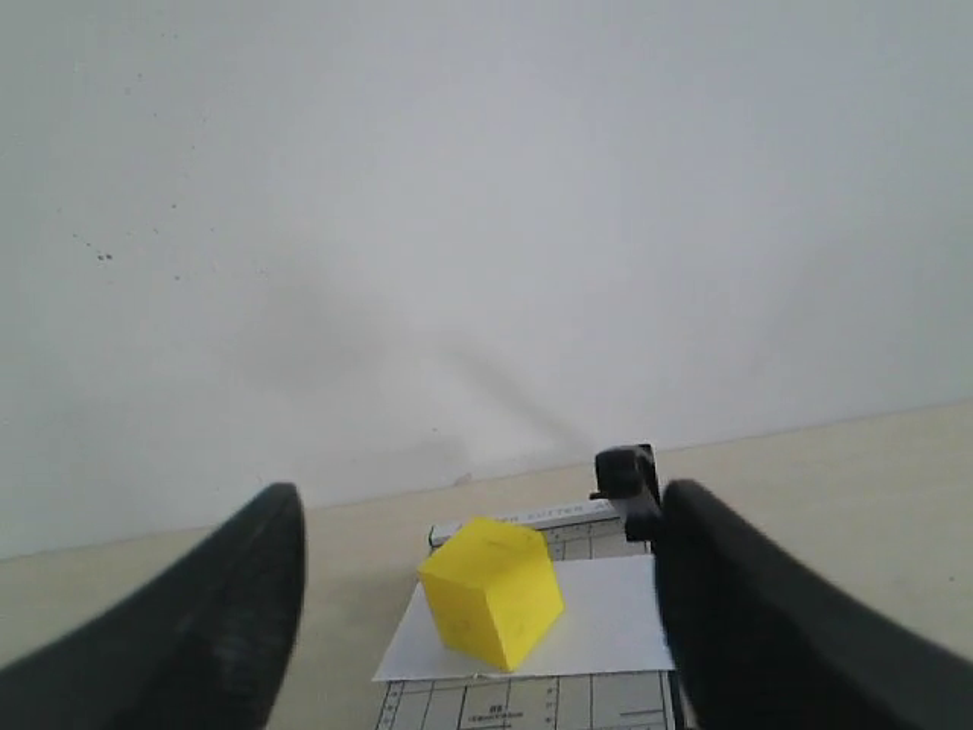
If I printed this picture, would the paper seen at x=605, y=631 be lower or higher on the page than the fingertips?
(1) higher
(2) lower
2

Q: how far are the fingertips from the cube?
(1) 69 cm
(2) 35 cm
2

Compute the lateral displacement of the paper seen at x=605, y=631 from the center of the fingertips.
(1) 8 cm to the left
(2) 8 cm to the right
2

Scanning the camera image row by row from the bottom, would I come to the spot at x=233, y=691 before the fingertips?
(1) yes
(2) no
1

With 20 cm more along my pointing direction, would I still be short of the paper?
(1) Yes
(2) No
1

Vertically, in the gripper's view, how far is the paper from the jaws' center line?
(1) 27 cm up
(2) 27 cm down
2

